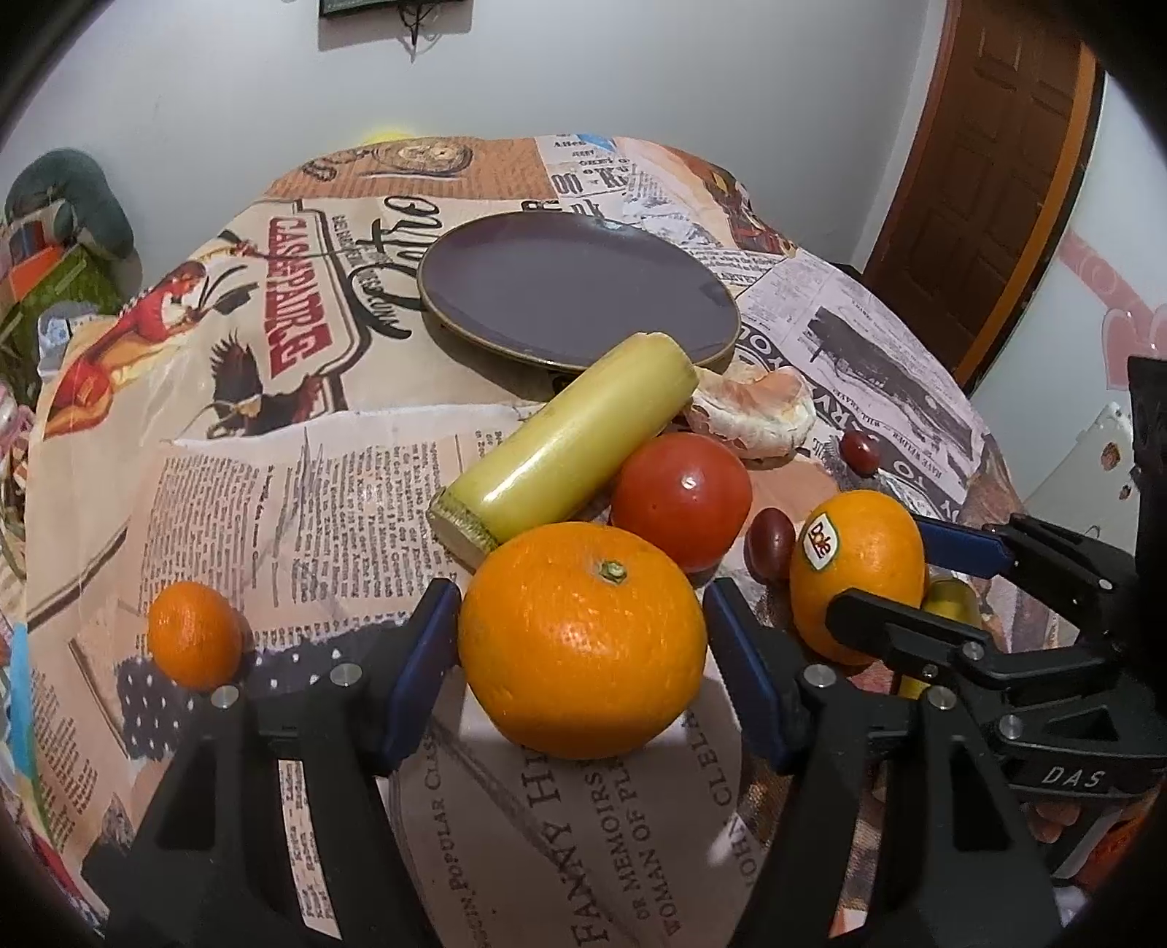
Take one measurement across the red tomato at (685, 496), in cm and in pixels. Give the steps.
Physical size ≈ 4.5 cm
Endpoints: (628, 458), (739, 533)
Apparent size = √((739 - 628)² + (533 - 458)²) = 134 px
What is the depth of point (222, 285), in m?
0.228
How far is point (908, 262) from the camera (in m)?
1.497
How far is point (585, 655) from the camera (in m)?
0.089
